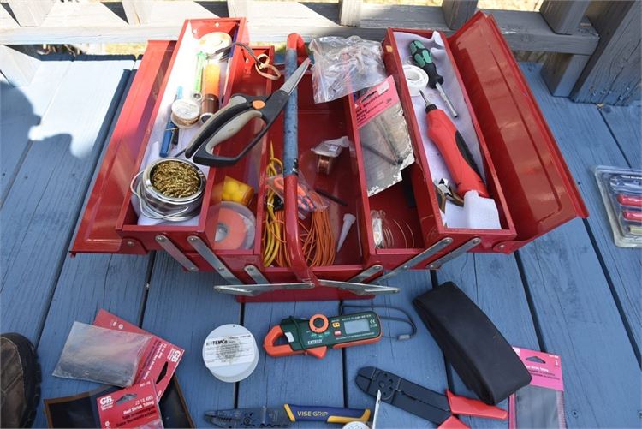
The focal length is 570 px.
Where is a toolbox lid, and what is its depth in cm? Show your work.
Location: (515, 134)
Edges: (471, 19), (553, 228)
Span in pixels = sqrt((553 - 471)**2 + (228 - 19)**2) = 225 px
Real span ~ 32.9 cm
Depth = focal length * real span / span in pixels = 570 * 32.9 / 225 = 83.3 cm
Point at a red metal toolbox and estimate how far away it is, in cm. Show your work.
Location: (359, 261)
Edges: (89, 201), (560, 154)
Span in pixels = sqrt((560 - 89)**2 + (201 - 154)**2) = 473 px
Real span ~ 68.7 cm
Depth = focal length * real span / span in pixels = 570 * 68.7 / 473 = 82.8 cm
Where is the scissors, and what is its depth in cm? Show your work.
Location: (240, 120)
Edges: (188, 157), (309, 64)
Span in pixels = sqrt((309 - 188)**2 + (157 - 64)**2) = 153 px
Real span ~ 20.6 cm
Depth = focal length * real span / span in pixels = 570 * 20.6 / 153 = 76.7 cm
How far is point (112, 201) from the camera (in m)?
0.81
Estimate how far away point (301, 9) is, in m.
1.11
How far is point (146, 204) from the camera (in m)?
0.73
